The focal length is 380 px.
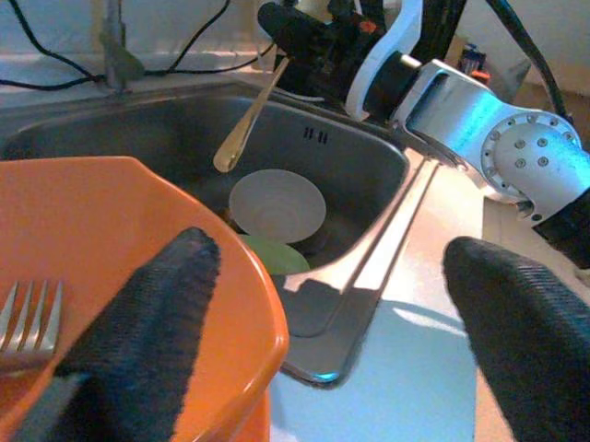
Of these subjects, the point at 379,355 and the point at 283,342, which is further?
the point at 379,355

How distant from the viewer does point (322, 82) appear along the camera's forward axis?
26.2 cm

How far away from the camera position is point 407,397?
0.194 metres

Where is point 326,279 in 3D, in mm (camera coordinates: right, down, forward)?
(22, 41, 258)

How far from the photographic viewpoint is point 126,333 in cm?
6.2

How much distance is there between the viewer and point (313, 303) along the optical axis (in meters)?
0.233

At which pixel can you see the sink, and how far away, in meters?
[370,174], 0.599 meters

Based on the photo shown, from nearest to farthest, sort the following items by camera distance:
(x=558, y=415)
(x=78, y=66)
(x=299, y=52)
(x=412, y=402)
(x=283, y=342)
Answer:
1. (x=558, y=415)
2. (x=283, y=342)
3. (x=412, y=402)
4. (x=299, y=52)
5. (x=78, y=66)

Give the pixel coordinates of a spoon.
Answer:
(241, 129)

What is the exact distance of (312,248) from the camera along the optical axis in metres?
0.589

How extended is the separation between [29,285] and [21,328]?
0.067ft

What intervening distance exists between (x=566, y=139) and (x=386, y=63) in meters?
0.119

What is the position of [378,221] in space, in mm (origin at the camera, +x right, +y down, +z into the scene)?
(79, 1, 355)

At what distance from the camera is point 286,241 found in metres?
0.600

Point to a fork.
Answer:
(23, 318)

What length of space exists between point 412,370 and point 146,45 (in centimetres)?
60.7

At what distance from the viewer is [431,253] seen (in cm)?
32.5

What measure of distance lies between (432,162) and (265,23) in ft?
1.183

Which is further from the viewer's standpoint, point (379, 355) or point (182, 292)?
point (379, 355)

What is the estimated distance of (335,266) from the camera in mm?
273
